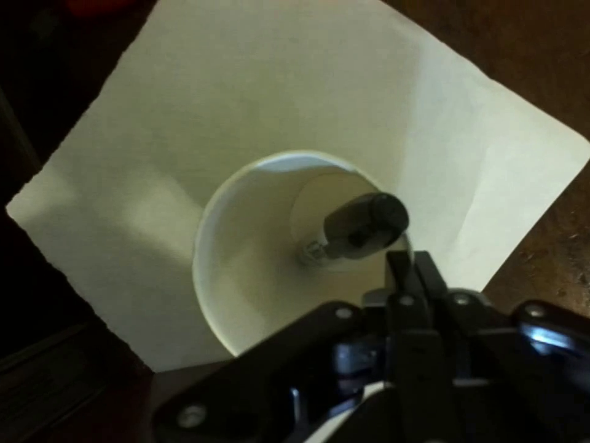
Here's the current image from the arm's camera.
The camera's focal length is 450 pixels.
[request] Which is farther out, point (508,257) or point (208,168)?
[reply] Point (208,168).
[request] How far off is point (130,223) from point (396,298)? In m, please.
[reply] 0.241 metres.
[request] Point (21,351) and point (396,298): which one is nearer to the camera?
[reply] Point (396,298).
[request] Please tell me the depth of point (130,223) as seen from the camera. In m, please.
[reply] 0.322 metres.
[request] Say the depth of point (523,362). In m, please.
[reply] 0.090 metres.
